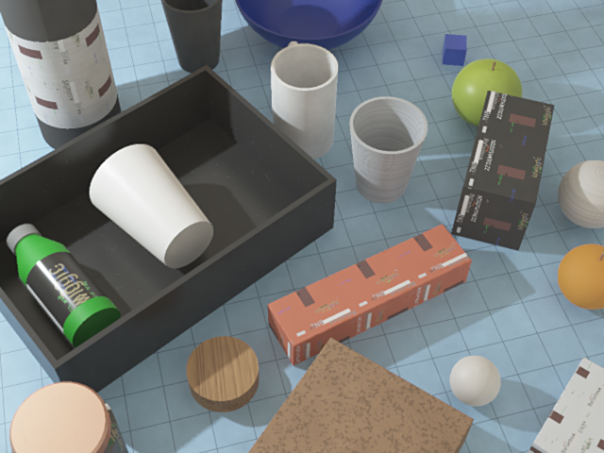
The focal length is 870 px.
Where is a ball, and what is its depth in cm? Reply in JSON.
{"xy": [475, 380], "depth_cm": 72.1}
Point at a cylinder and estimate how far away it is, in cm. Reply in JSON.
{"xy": [223, 374], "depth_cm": 74.2}
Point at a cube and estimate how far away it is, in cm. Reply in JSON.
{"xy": [454, 49], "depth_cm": 98.4}
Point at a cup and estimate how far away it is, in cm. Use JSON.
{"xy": [385, 134], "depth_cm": 87.9}
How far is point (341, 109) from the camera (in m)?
0.960
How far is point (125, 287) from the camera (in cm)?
81.6
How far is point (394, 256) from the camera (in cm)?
79.8
